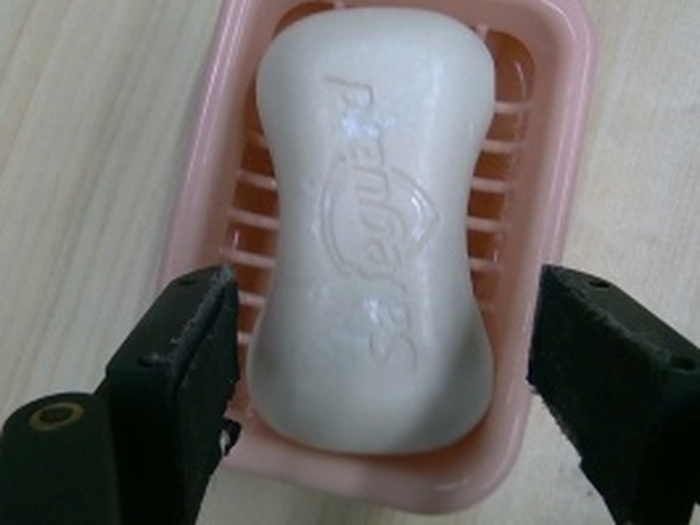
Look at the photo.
(1) 7.6 cm: is the spot at pixel (666,267) farther than that from the camera?
Solution: yes
(2) I'd like the distance from the camera to the pink soap dish at (556,61). Report lengths in centimetres. Tell me briefly.
Solution: About 12.9 cm.
(3) camera to the spot at pixel (19,307) distance pls
Report lengths in centimetres. Tell me briefly.
Solution: Somewhere near 16.1 cm.
(4) How far from the spot at pixel (627,470) is the pink soap dish at (556,61)? Report lengths in centimetres. Tell me briefly.
Solution: About 9.0 cm.
